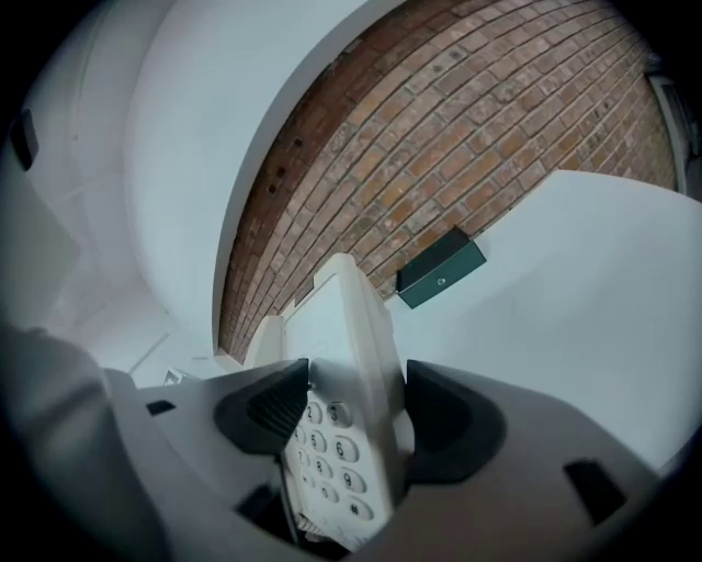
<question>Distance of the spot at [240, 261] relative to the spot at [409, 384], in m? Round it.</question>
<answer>~0.98 meters</answer>
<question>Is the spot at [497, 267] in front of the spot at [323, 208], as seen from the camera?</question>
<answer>Yes</answer>
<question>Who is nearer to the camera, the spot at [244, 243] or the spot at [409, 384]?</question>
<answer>The spot at [409, 384]</answer>
